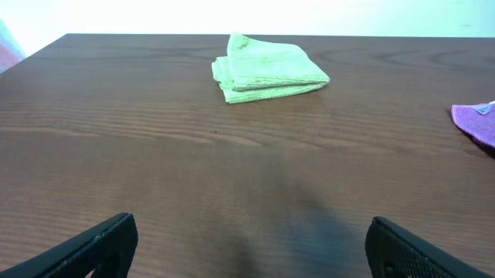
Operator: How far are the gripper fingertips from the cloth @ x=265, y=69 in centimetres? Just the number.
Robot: 31.6
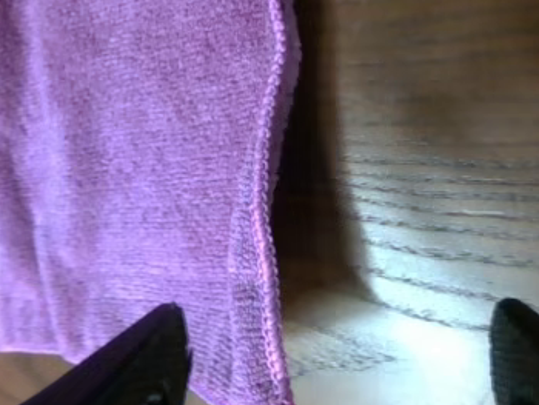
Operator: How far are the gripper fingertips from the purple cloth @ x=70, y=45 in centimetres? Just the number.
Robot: 14.4
